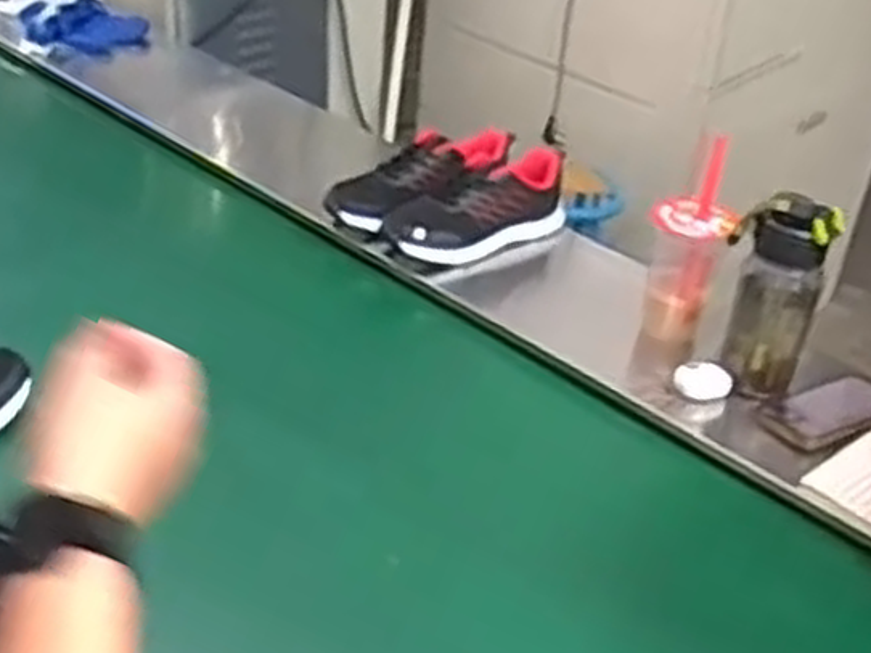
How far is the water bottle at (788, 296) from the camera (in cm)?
115.2
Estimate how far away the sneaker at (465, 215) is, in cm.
140.6
